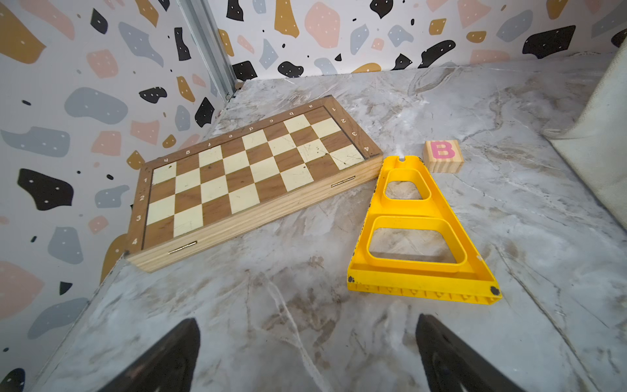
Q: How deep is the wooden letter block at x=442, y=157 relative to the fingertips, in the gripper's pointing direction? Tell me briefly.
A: Around 15.1 centimetres forward.
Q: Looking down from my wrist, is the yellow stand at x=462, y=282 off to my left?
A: Nope.
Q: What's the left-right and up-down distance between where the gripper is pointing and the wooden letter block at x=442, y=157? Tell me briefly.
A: Move 13.1 centimetres right and 2.8 centimetres up.
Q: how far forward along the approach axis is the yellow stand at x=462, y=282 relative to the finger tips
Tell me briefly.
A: Something like 4.7 centimetres.
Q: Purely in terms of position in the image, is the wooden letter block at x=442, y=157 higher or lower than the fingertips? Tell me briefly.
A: In the image, the wooden letter block at x=442, y=157 appears higher than the fingertips.
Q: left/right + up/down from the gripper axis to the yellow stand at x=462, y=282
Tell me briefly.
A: Move the gripper 10.2 centimetres right and 2.3 centimetres down.
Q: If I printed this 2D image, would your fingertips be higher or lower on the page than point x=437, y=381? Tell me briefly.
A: The fingertips are higher in the 2D image.
